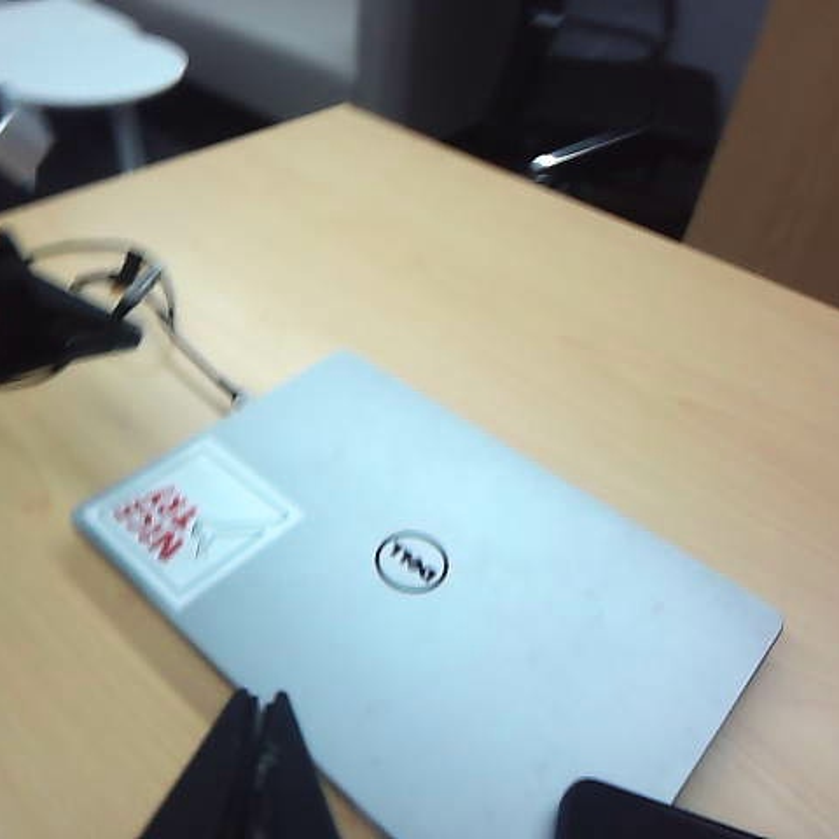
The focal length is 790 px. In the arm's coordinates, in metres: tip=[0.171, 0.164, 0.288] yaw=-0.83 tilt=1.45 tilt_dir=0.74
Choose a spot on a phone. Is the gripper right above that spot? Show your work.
Phone: pixel (644, 813)
Spot straight below the gripper: below the picture
Offset right in the picture ≈ 0.153 m
Offset up in the picture ≈ 0.108 m
Picture right, in the arm's axes = (cos(yaw), sin(yaw)) = (cos(-0.83), sin(-0.83)) = (0.675, -0.738)
Picture up, in the arm's axes = (-sin(yaw), cos(yaw)) = (0.738, 0.675)
Move = offset right · picture right + offset up · picture up = 0.153 · (0.675, -0.738) + 0.108 · (0.738, 0.675) = (0.183, -0.040) m
Target = tip + move = (0.171, 0.164) + (0.183, -0.040) = (0.354, 0.124) m
Distance to move = √(0.183² + (-0.040)²) = 0.187 m
Lined up (within 0.02 m)? 0.187 ≥ 0.02, so no
